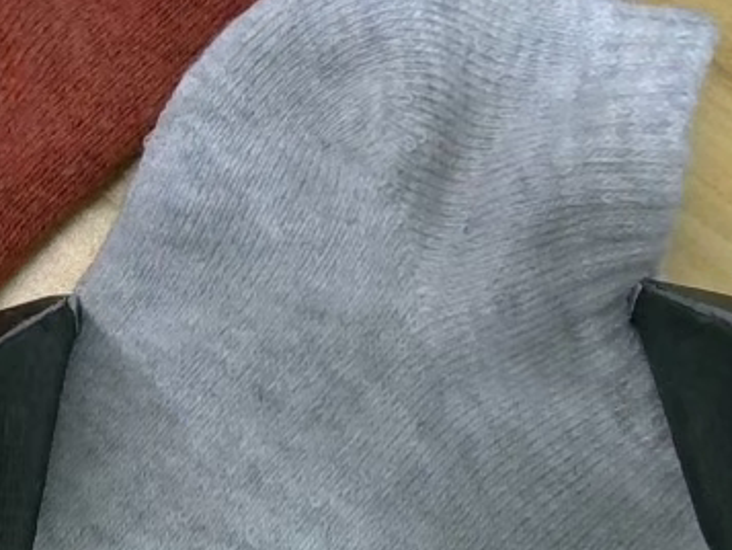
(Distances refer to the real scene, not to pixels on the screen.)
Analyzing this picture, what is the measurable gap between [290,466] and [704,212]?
2.65 inches

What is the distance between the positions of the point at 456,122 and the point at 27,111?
0.180 feet

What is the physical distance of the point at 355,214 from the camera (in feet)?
0.327

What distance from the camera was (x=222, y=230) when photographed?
9.8 centimetres

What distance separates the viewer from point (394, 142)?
0.326 ft

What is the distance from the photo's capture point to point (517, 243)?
0.328ft

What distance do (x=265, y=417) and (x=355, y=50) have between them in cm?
4.7

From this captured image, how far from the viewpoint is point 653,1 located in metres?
0.117

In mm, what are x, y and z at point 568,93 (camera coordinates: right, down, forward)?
(25, -23, 100)

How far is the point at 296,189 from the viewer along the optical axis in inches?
3.90

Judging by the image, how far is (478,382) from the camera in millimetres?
100

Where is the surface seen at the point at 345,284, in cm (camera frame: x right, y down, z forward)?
(-0.3, 0.1, 9.9)

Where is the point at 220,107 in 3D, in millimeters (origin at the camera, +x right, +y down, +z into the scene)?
(-18, -21, 96)

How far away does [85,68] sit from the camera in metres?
0.100

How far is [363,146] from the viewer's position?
0.099m

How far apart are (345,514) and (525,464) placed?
23 mm

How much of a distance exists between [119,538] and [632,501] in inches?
2.42

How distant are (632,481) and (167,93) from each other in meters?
0.075
